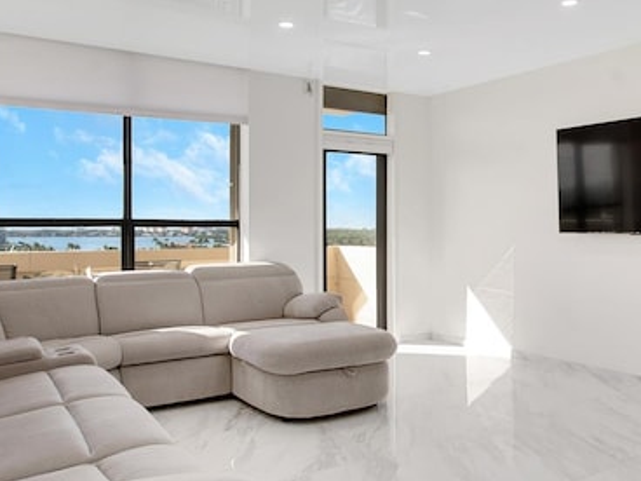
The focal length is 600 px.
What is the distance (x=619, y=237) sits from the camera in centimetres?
465

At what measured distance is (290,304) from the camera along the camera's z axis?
478 cm

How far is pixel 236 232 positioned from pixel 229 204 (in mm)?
255

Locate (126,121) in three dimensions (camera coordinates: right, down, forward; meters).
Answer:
(-1.57, -0.96, 4.85)

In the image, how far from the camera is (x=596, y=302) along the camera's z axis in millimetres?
4788

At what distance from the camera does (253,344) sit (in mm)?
3668

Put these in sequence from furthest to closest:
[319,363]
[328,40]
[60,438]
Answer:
1. [328,40]
2. [319,363]
3. [60,438]

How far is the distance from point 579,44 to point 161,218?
3.54m

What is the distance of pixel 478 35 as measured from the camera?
430 cm

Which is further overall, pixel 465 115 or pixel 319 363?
pixel 465 115

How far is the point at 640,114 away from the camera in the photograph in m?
4.51

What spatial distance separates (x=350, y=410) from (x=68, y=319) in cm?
197

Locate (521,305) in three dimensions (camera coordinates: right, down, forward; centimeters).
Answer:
(180, 59, 538)

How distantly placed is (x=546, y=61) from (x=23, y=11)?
3.95 metres

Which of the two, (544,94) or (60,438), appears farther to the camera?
(544,94)

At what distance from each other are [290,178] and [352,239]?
1051 millimetres

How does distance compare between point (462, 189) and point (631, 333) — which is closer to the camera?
point (631, 333)

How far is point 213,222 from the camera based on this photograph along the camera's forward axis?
5.22m

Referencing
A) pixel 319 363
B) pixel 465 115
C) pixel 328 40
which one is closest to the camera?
pixel 319 363

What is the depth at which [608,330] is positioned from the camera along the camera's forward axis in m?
4.70

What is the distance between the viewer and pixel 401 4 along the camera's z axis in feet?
11.9

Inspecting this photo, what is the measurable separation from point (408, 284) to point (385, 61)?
2.33 m

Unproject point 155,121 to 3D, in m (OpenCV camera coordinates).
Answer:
(-1.37, -0.99, 4.98)
